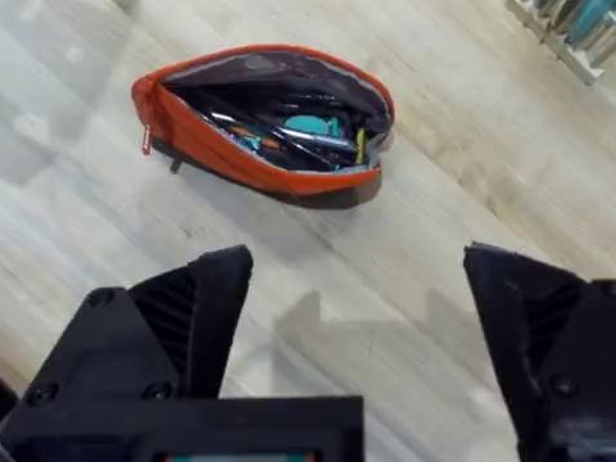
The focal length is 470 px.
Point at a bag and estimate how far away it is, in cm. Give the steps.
Pixel: (261, 167)
Edge pixels: (242, 185), (282, 45)
Size in the image = √((282 - 242)² + (185 - 45)²) = 146 px
Physical size ≈ 12.4 cm
Depth = focal length × physical size / size in the image = 470 × 12.4 / 146 = 39.9 cm
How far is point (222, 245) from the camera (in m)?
0.44
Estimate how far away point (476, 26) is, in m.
0.50
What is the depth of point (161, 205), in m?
0.44
